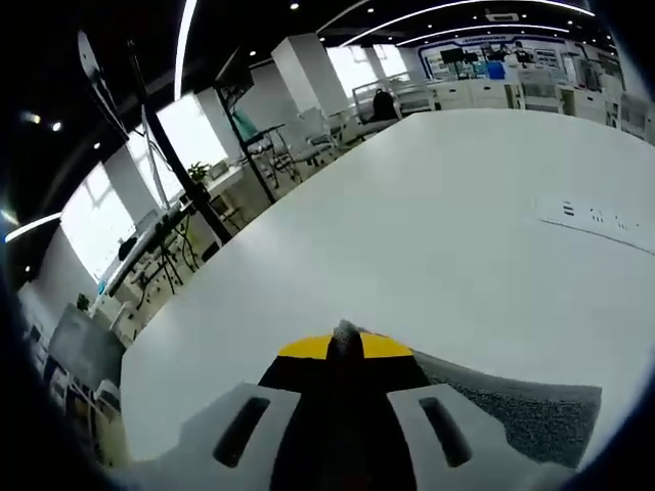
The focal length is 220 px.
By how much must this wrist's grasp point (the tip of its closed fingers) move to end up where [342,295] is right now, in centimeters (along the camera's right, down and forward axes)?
(-0.8, -0.6, 5.7)

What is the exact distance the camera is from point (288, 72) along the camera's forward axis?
10.484 ft

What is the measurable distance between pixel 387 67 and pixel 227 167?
522.0 cm

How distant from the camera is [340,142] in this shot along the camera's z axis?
3307 mm

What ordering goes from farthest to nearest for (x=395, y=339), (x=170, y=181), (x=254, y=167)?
(x=170, y=181) > (x=254, y=167) > (x=395, y=339)

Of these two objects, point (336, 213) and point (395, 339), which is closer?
point (395, 339)

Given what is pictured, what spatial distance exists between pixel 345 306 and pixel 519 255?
0.509ft

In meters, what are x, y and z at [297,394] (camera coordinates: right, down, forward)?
(-0.014, 0.052, 0.057)

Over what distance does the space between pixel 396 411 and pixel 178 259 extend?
3.749 m

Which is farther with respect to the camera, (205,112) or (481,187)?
(205,112)

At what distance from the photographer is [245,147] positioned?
1.409 meters

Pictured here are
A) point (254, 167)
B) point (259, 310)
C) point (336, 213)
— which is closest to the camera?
point (259, 310)

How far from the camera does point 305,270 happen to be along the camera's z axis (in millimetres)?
232

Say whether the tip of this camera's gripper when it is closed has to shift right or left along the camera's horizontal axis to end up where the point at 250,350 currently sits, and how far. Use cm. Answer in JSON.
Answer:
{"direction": "left", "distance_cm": 9.4}

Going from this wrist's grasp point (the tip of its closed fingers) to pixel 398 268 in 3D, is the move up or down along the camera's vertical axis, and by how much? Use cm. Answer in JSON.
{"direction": "up", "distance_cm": 2.9}

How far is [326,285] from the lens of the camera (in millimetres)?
201

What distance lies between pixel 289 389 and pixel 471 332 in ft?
0.377

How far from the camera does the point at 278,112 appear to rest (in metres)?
4.013

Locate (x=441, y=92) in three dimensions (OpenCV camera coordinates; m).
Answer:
(1.150, -1.631, 1.817)

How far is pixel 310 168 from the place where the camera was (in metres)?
3.105

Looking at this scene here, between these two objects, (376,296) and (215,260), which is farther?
(215,260)

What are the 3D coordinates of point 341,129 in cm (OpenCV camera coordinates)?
(3.8, -171.0, 310.7)

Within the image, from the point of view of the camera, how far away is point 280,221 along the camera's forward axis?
364mm

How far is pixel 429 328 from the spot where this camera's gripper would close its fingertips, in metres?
0.050

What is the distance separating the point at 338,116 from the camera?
122.67 inches

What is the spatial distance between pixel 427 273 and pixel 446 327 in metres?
0.052

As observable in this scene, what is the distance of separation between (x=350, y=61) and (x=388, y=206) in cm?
572.1
